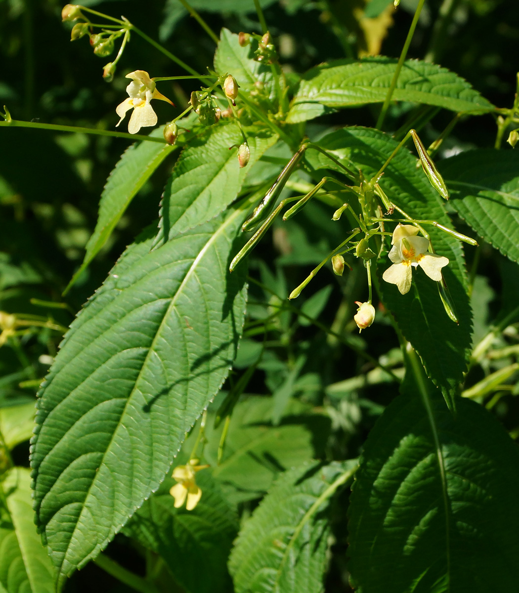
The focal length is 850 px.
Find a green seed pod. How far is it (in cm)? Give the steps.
Pixel: (430, 167)
Opposite edges: (410, 130), (447, 199)
Apparent size = sqrt((447 - 410)^2 + (199 - 130)^2) = 78 px
Actual size ≈ 1.4 cm
Distance = focal length * actual size / apparent size = 850 * 1.4 / 78 = 15.3 cm
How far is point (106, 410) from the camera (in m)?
0.17
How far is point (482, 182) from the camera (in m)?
0.19
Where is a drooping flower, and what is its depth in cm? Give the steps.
Pixel: (411, 258)
Opposite edges: (408, 291), (409, 225)
Apparent size = sqrt((409 - 408)^2 + (291 - 225)^2) = 66 px
Actual size ≈ 1.2 cm
Distance = focal length * actual size / apparent size = 850 * 1.2 / 66 = 15.5 cm
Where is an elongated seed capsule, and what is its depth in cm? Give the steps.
Pixel: (273, 192)
Opposite edges: (246, 230), (306, 143)
Apparent size = sqrt((306 - 246)^2 + (230 - 143)^2) = 106 px
Actual size ≈ 1.9 cm
Distance = focal length * actual size / apparent size = 850 * 1.9 / 106 = 15.2 cm
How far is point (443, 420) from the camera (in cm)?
18.9
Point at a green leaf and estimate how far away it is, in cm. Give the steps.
Pixel: (132, 384)
Opposite edges: (52, 556), (236, 209)
Apparent size = sqrt((236 - 52)^2 + (556 - 209)^2) = 393 px
Actual size ≈ 8.1 cm
Distance = focal length * actual size / apparent size = 850 * 8.1 / 393 = 17.5 cm
